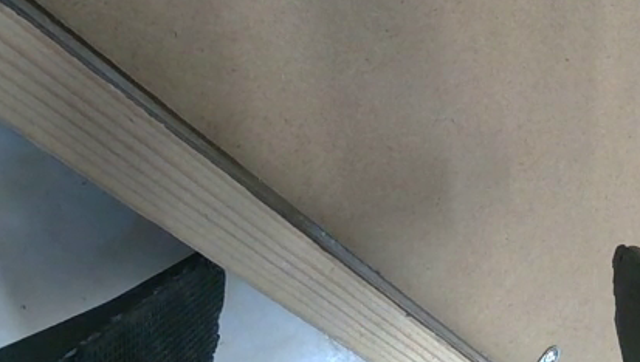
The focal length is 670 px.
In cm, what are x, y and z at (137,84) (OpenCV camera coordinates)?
(-3.4, -1.9, 13.4)

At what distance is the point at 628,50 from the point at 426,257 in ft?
0.281

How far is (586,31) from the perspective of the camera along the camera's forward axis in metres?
0.177

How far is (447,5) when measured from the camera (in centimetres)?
15.6

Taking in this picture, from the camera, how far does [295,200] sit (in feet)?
0.513

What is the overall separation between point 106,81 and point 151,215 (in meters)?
0.027

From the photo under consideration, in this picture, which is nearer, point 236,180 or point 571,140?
point 236,180

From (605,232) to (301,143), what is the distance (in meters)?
0.115

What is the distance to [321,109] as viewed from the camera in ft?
0.497

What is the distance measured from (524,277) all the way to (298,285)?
3.17 inches

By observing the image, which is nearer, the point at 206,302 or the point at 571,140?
the point at 206,302

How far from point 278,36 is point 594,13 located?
0.092 m

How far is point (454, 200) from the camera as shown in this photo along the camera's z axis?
17.7 cm

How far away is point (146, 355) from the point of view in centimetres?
11.2

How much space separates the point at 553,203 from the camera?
19.4 centimetres

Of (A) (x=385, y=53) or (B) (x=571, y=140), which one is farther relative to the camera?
(B) (x=571, y=140)

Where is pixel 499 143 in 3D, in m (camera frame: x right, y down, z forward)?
(0.049, -0.010, 0.177)

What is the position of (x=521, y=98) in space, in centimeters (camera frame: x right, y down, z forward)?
(5.4, -2.2, 17.5)

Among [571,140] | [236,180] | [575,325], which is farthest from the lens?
[575,325]

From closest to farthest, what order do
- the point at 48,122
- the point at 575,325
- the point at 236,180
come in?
the point at 48,122 → the point at 236,180 → the point at 575,325

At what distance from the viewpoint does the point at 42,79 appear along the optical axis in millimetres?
120

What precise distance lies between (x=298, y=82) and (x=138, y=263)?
5.2 cm

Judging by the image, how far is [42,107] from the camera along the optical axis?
0.121 meters
